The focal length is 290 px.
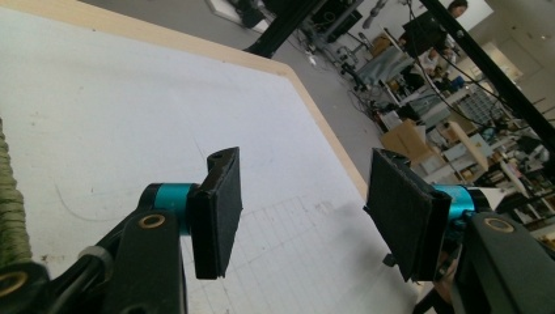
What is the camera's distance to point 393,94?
386.6cm

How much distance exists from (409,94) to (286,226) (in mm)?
3996

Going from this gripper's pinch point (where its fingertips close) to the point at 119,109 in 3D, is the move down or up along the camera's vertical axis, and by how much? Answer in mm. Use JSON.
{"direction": "up", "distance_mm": 57}

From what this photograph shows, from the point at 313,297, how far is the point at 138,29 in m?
0.413

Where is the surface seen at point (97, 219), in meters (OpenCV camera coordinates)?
(-0.141, 0.048, 0.220)

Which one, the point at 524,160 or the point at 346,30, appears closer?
the point at 346,30

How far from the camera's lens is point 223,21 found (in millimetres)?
2096

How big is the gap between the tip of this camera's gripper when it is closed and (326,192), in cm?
38.1

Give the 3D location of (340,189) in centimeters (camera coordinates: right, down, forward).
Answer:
(11.7, 5.9, 52.5)

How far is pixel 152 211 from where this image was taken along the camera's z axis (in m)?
0.071

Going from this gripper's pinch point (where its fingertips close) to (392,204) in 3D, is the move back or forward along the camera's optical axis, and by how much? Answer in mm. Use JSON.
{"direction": "back", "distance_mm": 26}

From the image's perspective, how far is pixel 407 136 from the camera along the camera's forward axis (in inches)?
114.82

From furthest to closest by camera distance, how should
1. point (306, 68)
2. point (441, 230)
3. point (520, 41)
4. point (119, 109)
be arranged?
point (520, 41)
point (306, 68)
point (119, 109)
point (441, 230)

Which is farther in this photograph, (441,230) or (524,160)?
(524,160)

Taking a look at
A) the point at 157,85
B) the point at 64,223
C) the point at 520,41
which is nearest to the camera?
the point at 64,223

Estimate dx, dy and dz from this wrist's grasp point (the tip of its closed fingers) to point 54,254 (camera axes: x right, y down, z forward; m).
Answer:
(-0.161, 0.058, 0.077)

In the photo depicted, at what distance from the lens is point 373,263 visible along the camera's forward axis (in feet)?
1.511

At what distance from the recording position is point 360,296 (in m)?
0.391

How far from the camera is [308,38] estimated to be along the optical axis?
11.254ft

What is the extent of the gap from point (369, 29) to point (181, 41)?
3966 millimetres

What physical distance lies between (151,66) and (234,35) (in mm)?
1920

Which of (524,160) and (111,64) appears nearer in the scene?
(111,64)

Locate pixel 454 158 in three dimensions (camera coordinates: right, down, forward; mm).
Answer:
(2220, 22, 3538)

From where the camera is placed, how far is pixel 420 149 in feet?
9.336

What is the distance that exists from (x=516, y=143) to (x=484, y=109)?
2.658 ft

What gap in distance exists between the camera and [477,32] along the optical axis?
4470mm

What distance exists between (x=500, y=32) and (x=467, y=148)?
99.78 inches
